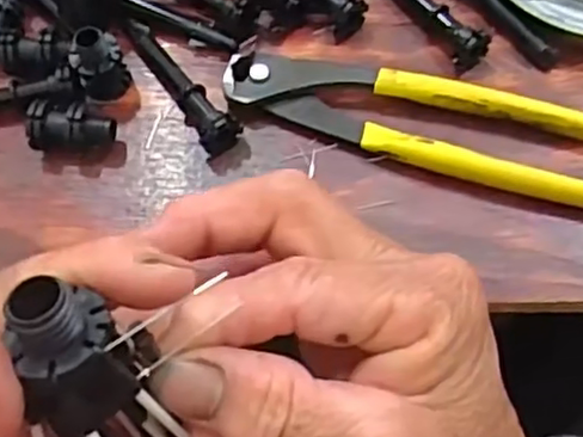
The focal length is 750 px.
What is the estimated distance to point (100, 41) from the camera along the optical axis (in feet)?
1.153

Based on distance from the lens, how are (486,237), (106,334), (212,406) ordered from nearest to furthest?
(106,334) < (212,406) < (486,237)

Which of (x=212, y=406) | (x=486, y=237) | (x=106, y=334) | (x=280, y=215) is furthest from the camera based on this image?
(x=486, y=237)

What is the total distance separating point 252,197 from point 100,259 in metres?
0.052

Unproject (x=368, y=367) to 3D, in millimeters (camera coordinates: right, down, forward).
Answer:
(21, 40, 201)

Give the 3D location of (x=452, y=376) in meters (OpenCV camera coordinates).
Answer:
(0.042, 0.041, 0.195)

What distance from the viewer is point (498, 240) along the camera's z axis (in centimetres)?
34.1

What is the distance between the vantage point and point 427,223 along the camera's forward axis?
34.5 centimetres

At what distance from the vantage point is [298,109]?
362 millimetres

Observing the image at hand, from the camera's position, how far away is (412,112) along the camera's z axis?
0.365 meters

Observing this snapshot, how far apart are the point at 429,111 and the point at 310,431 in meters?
0.215

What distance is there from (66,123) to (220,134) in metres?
0.071

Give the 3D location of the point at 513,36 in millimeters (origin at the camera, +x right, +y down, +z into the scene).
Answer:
(113, -93, 376)

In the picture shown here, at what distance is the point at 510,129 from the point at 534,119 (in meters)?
0.012

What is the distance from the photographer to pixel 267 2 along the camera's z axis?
1.224ft

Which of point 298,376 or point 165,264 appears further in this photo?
point 298,376

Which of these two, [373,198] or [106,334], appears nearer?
[106,334]

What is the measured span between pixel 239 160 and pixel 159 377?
18.2 cm

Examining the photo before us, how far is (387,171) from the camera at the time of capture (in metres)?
0.353

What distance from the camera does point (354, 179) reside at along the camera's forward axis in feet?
1.153

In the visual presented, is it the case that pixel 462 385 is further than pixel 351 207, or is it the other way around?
pixel 351 207

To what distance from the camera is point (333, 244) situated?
8.47 inches
